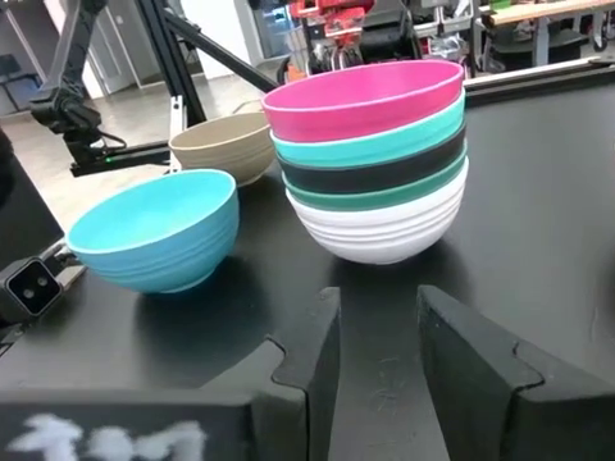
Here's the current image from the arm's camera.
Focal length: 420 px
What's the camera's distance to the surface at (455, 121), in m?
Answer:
0.272
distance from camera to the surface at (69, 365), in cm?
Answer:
34.8
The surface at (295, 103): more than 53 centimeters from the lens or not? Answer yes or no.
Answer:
no
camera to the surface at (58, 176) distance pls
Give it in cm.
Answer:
381.2
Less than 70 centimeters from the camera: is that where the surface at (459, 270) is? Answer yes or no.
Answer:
yes
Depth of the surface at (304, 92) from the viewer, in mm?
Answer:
366
